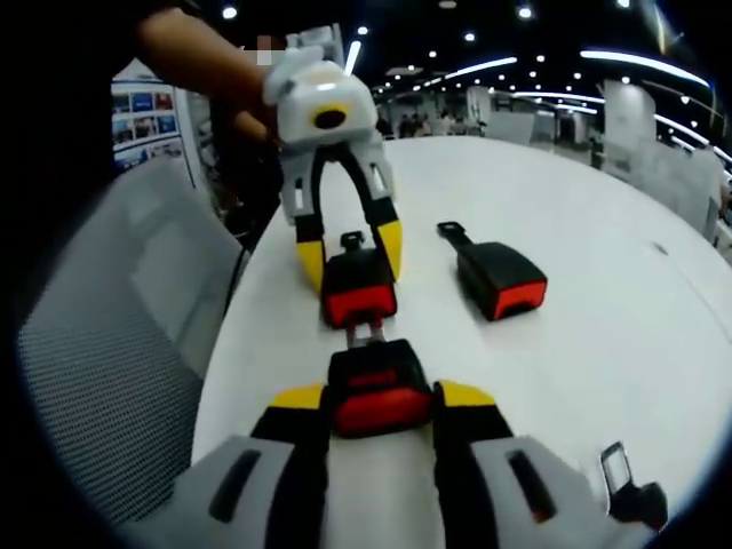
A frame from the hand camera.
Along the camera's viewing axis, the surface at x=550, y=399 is 3.9 inches out.
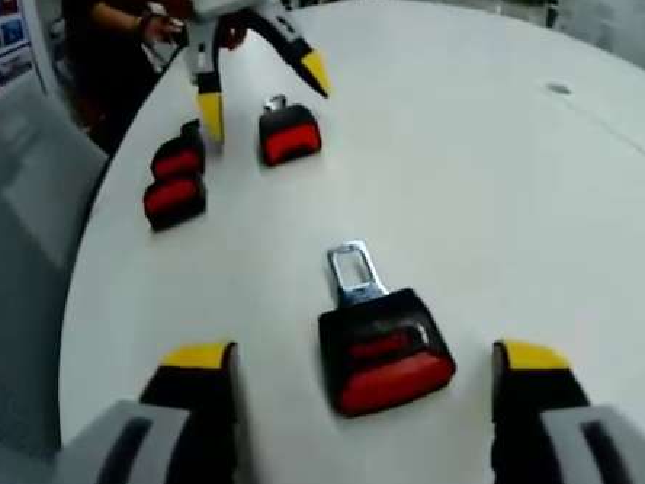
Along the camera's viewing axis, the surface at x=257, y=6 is 9.2 inches out.
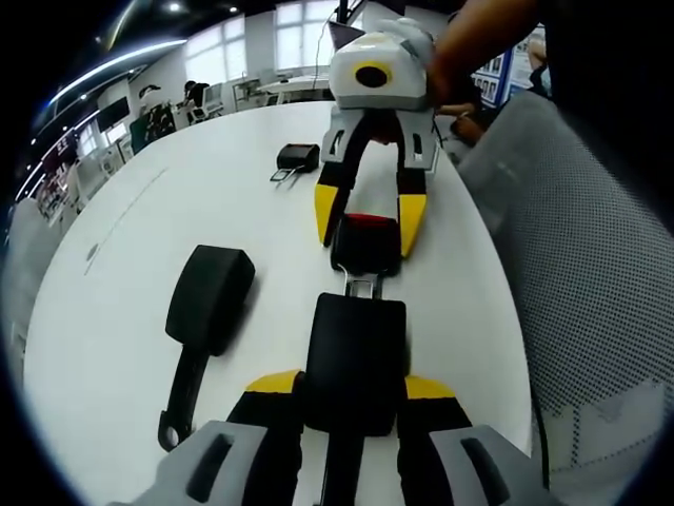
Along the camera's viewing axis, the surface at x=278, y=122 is 16.7 inches out.
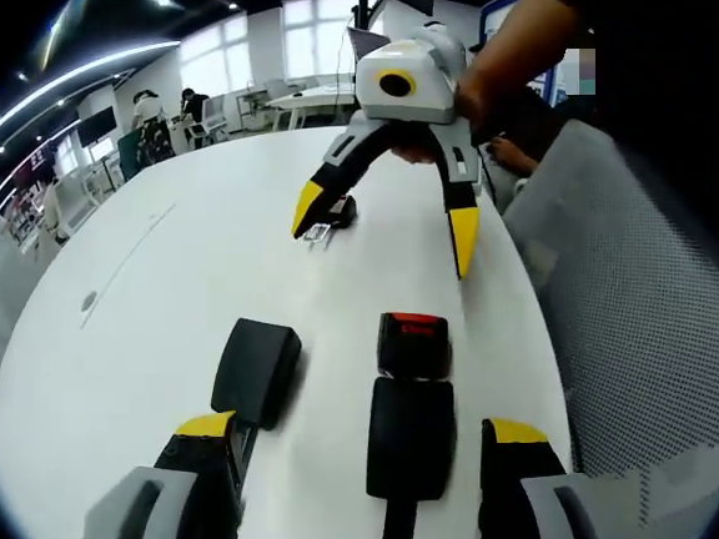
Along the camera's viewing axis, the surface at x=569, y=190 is 8.1 inches out.
